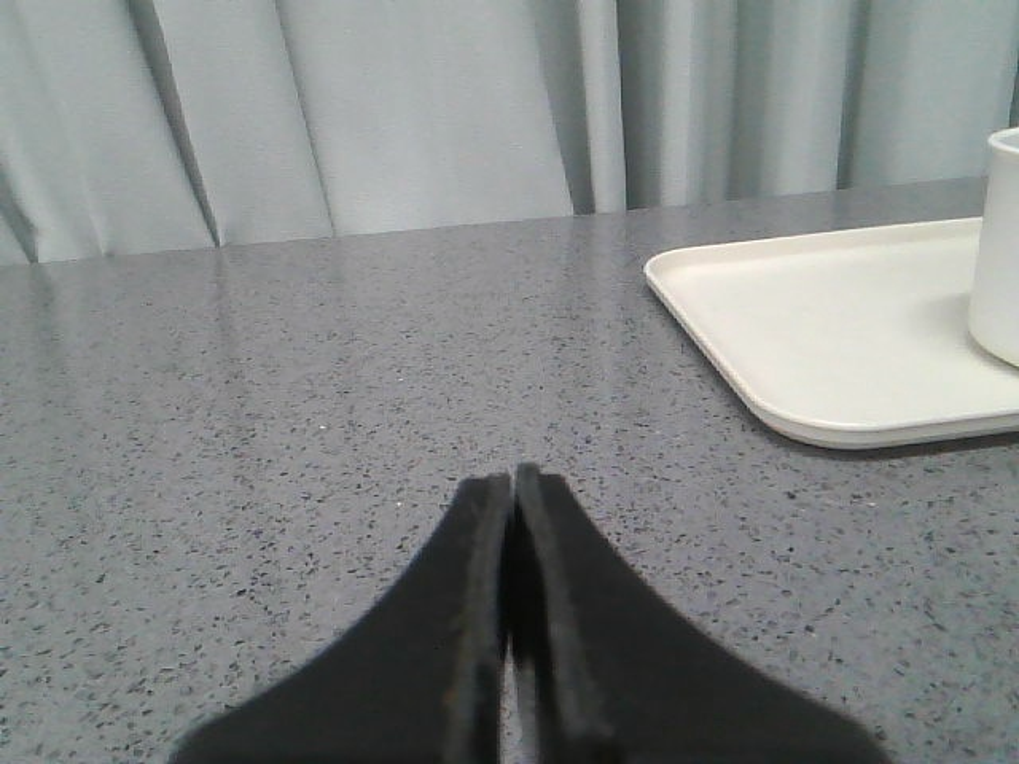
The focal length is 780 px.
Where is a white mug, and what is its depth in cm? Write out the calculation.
Location: (995, 282)
Edges: (994, 134), (994, 354)
Apparent size = 354 - 134 = 220 px
True size ≈ 9.0 cm
Depth = focal length × true size / apparent size = 780 × 9.0 / 220 = 31.9 cm
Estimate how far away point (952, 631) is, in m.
0.20
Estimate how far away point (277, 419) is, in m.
0.33
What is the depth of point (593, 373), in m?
0.35
